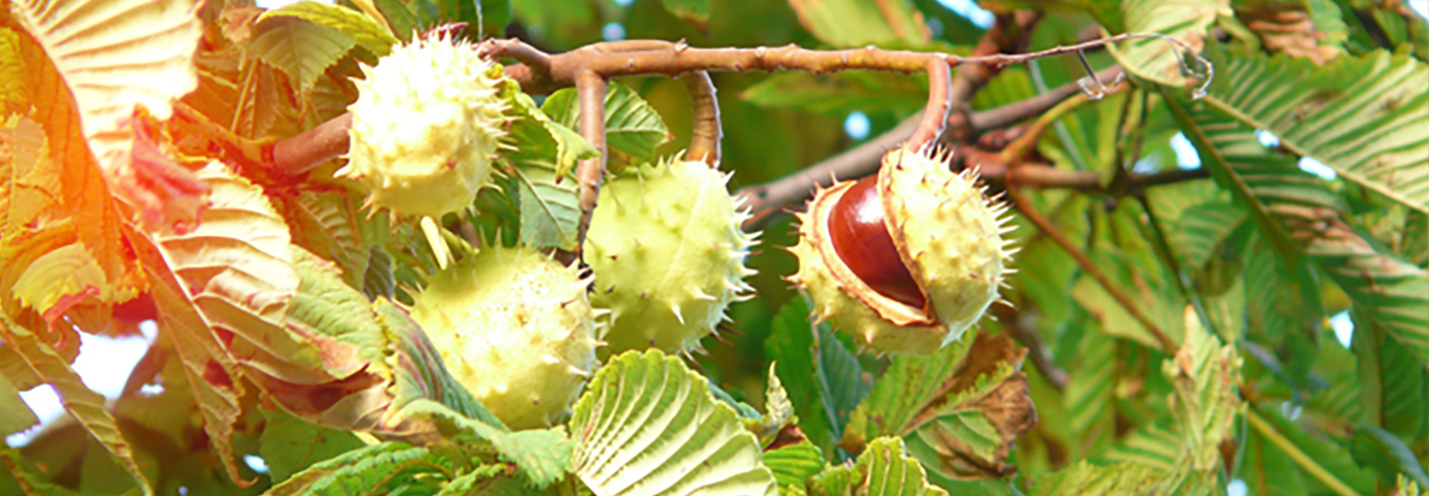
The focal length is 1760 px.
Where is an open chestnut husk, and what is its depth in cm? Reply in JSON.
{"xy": [905, 255], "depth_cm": 47.0}
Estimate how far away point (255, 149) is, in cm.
42.4
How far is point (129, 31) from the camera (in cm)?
38.4
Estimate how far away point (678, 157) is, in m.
0.474
